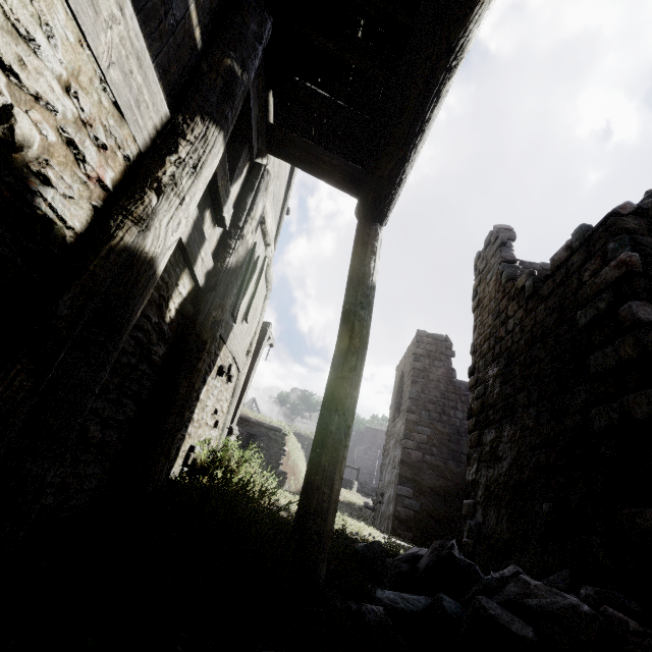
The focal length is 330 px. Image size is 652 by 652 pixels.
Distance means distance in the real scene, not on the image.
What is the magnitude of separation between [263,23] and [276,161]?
3.41 m

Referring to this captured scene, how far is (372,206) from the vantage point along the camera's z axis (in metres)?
4.69

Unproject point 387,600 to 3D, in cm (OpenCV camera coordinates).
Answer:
(65, 291, 346)

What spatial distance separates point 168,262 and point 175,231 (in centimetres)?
86

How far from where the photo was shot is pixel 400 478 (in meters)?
15.1

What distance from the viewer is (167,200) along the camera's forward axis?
2.26m

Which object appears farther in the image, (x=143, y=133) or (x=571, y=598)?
(x=571, y=598)

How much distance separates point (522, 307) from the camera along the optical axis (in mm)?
7668

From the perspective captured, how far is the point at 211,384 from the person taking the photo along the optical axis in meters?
6.19

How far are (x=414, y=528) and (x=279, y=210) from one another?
14072 millimetres

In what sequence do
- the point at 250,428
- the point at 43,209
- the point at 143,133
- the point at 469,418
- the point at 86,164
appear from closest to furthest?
1. the point at 43,209
2. the point at 86,164
3. the point at 143,133
4. the point at 469,418
5. the point at 250,428

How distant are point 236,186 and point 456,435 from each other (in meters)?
15.7

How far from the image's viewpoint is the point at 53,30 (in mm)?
1464

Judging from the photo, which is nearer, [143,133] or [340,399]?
[143,133]

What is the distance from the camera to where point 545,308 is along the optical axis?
6629 mm

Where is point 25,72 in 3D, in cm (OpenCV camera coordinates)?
(-129, -109, 140)

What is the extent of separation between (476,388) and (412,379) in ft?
26.3

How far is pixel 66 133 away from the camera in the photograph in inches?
65.3

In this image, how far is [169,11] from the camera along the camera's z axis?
2.15 m

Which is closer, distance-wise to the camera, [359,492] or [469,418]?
[469,418]

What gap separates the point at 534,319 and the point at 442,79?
5590 millimetres

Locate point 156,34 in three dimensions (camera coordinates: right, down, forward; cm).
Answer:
(-108, -186, 207)

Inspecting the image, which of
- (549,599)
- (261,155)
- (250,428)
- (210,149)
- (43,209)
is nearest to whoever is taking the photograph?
(43,209)
